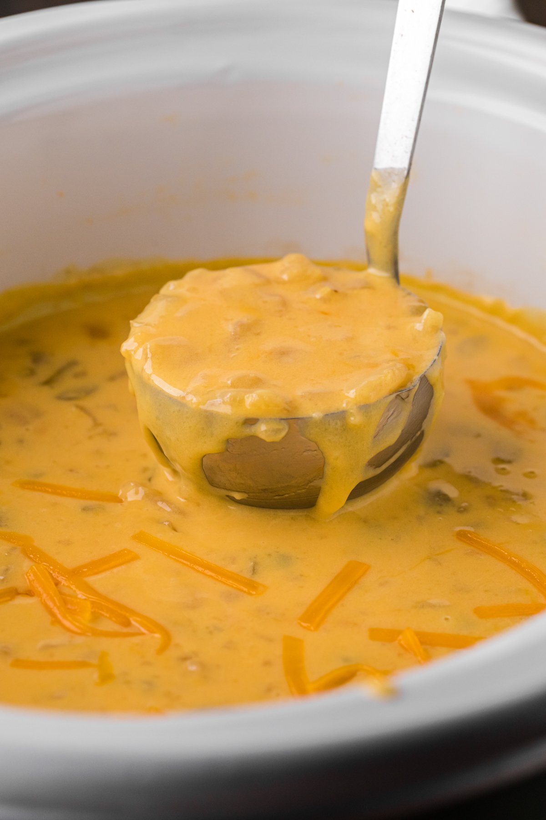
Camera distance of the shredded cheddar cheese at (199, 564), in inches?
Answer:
around 14.7 inches
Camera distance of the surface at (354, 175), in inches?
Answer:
around 19.6 inches
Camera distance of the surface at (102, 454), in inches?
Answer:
around 16.3 inches
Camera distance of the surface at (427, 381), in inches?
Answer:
around 15.0 inches
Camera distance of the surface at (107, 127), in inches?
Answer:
around 18.9 inches
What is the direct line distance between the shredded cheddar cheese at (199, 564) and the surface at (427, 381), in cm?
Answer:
around 8.0 centimeters
